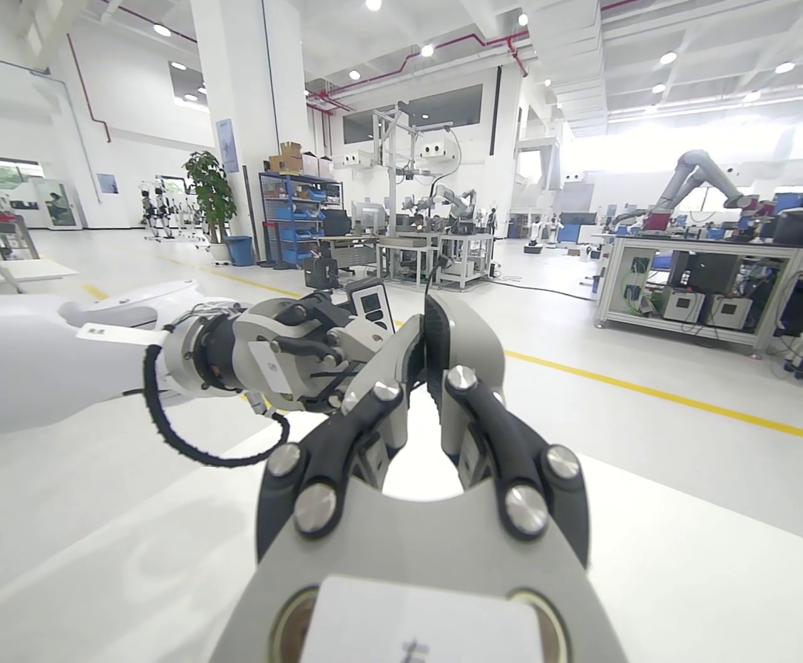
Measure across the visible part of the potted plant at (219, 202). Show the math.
Actual span ≈ 50.2 cm
Edges: (200, 209), (233, 199)
Span in the image = √((233 - 200)² + (209 - 199)²) = 34 px
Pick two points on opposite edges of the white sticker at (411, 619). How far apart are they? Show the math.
Actual span ≈ 3.6 cm
Edges: (312, 619), (537, 619)
Span in the image = 537 - 312 = 225 px
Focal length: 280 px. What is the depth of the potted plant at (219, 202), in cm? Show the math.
Depth = focal length · actual span / span in the image = 280 · 50.2 / 34 = 413.4 cm
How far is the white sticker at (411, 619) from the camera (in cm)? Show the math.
Depth = focal length · actual span / span in the image = 280 · 3.6 / 225 = 4.5 cm
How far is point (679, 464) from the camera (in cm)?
124.7
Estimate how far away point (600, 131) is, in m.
6.020
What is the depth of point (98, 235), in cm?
537.7
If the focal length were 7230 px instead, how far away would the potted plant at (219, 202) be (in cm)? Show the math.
Depth = focal length · actual span / span in the image = 7230 · 50.2 / 34 = 10674.9 cm
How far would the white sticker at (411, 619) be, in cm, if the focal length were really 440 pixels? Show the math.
Depth = focal length · actual span / span in the image = 440 · 3.6 / 225 = 7.0 cm
